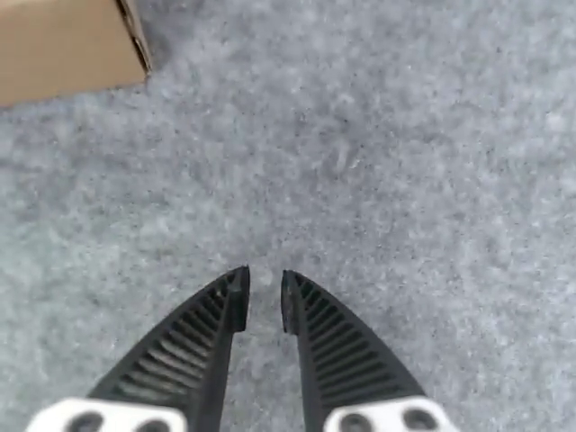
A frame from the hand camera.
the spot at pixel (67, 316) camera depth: 6.3 inches
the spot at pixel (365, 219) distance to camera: 6.8 inches
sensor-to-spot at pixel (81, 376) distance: 6.2 inches
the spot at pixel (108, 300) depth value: 6.4 inches
